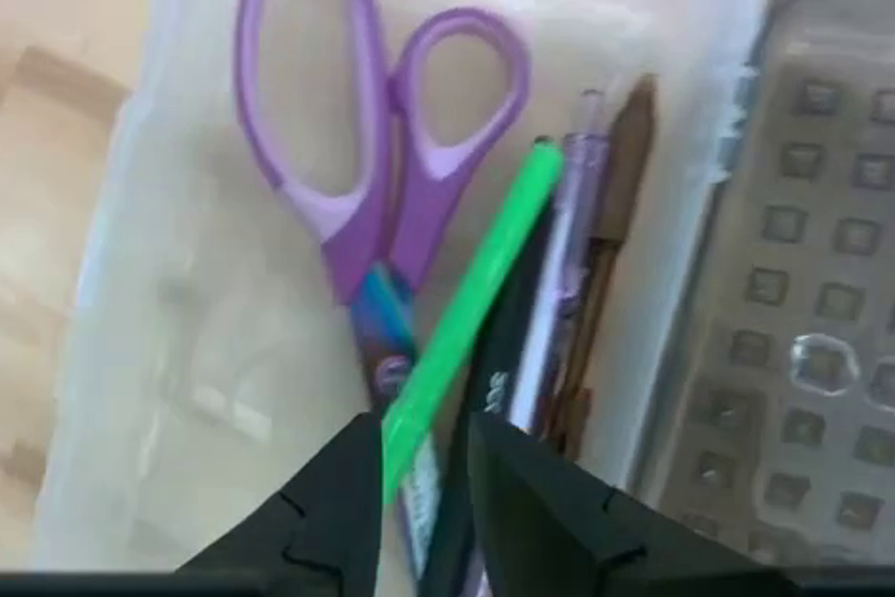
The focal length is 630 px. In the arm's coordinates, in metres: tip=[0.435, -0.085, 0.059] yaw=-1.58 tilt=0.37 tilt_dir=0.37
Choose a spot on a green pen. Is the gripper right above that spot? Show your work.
Green pen: pixel (481, 277)
Where the gripper would land: (444, 411)
Offset right in the image ~ 0.009 m
Offset up in the image ~ 0.034 m
Image right, in the arm's axes = (cos(yaw), sin(yaw)) = (cos(-1.58), sin(-1.58)) = (-0.009, -1.000)
Image up, in the arm's axes = (-sin(yaw), cos(yaw)) = (1.000, -0.009)
Move = offset right * image right + offset up * image up = 0.009 * (-0.009, -1.000) + 0.034 * (1.000, -0.009) = (0.034, -0.009) m
Target = tip + move = (0.435, -0.085) + (0.034, -0.009) = (0.469, -0.094) m
Distance to move = sqrt(0.034**2 + (-0.009)**2) = 0.035 m
Lined up (within 0.02 m)? 0.035 >= 0.02, so no
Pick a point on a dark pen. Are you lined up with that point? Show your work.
Dark pen: pixel (500, 349)
Where the gripper would land: (444, 411)
Offset right in the image ~ 0.014 m
Offset up in the image ~ 0.016 m
Image right, in the arm's axes = (cos(yaw), sin(yaw)) = (cos(-1.58), sin(-1.58)) = (-0.009, -1.000)
Image up, in the arm's axes = (-sin(yaw), cos(yaw)) = (1.000, -0.009)
Move = offset right * image right + offset up * image up = 0.014 * (-0.009, -1.000) + 0.016 * (1.000, -0.009) = (0.016, -0.014) m
Target = tip + move = (0.435, -0.085) + (0.016, -0.014) = (0.451, -0.099) m
Distance to move = sqrt(0.016**2 + (-0.014)**2) = 0.021 m
Lined up (within 0.02 m)? 0.021 >= 0.02, so no
